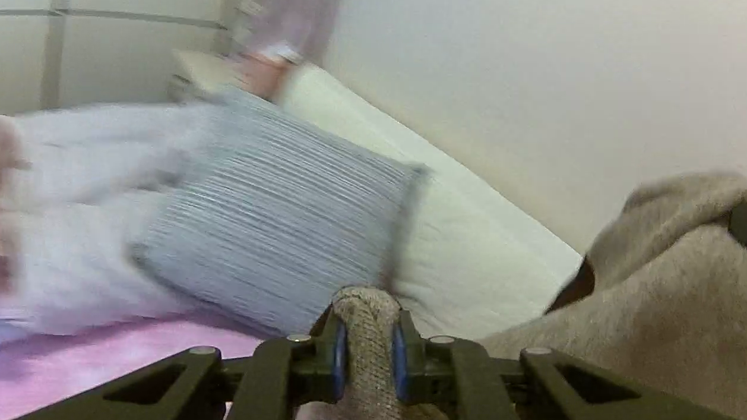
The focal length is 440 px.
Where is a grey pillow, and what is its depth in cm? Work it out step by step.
Position in the image: (284, 213)
Endpoints: (182, 182), (390, 270)
Size in the image = √((390 − 182)² + (270 − 182)²) = 226 px
Real size ≈ 37.5 cm
Distance from the camera = focal length × real size / size in the image = 440 × 37.5 / 226 = 73.0 cm
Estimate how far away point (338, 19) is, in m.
1.306
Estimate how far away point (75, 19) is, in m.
1.380
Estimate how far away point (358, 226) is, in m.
0.736
